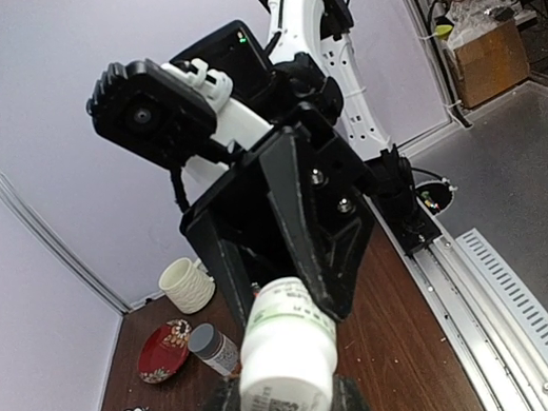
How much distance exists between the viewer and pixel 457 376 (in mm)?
355

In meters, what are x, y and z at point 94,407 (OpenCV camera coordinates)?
(-0.416, 0.461, 0.655)

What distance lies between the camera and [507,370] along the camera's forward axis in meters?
0.322

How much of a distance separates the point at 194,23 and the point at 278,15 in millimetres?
307

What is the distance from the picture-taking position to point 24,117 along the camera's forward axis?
2.203ft

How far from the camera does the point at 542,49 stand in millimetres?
2168

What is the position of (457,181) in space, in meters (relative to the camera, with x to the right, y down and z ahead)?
(0.344, -0.045, 0.603)

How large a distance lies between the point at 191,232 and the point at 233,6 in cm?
59.4

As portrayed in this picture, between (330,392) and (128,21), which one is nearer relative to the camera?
(330,392)

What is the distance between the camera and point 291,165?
0.146 meters

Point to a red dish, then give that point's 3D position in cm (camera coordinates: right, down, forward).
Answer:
(163,350), at (-23.2, 30.2, 67.9)

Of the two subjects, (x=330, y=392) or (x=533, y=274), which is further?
(x=533, y=274)

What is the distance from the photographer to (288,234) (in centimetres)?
13.1

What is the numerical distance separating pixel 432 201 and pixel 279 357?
593mm

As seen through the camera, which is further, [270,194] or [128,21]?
[128,21]

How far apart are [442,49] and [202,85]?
0.705 m

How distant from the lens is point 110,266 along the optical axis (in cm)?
89.1

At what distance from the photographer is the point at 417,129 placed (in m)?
0.764
